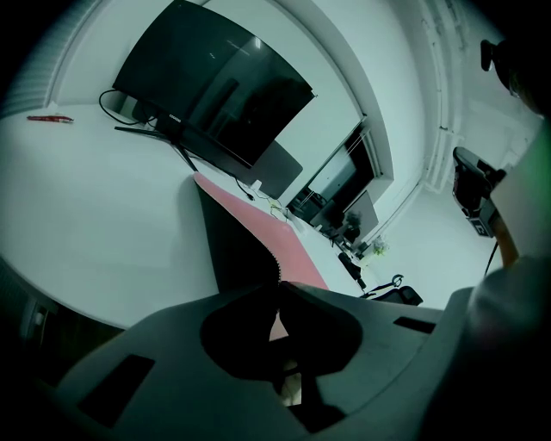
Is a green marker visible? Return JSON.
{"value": false}
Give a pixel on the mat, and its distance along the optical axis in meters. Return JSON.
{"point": [284, 242], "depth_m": 0.433}
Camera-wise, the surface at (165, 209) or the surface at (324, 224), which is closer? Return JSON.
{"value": "surface at (165, 209)"}
